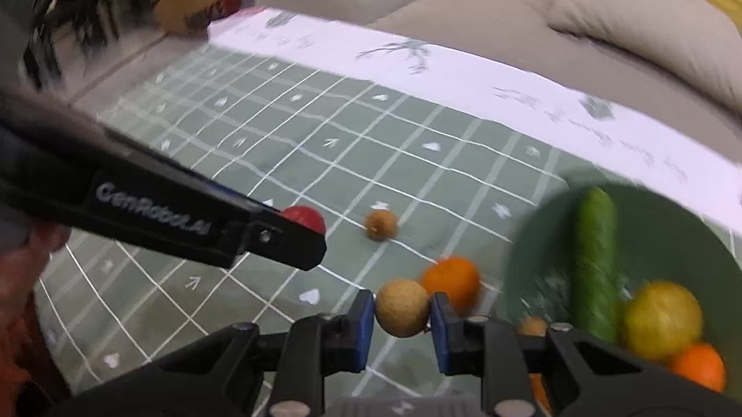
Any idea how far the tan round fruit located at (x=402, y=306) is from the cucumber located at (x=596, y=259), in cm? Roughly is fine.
distance from the tan round fruit located at (x=402, y=306) to the cucumber located at (x=596, y=259) is roughly 16 centimetres
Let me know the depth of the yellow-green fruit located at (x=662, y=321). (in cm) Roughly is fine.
The yellow-green fruit located at (x=662, y=321) sits 20 centimetres from the camera.
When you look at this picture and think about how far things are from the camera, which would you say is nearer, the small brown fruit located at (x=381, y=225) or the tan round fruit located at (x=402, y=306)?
Of the small brown fruit located at (x=381, y=225) and the tan round fruit located at (x=402, y=306), nearest the camera position is the tan round fruit.
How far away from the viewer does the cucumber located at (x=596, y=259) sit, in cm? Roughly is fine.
Along the camera's viewing axis, the cucumber located at (x=596, y=259) is 22 centimetres out.
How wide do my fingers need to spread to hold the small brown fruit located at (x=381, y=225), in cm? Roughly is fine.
The span of the small brown fruit located at (x=381, y=225) from edge to edge is 3 centimetres.
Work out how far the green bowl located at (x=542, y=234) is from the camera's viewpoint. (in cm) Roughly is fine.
In this image, the depth of the green bowl located at (x=542, y=234) is roughly 25 centimetres.
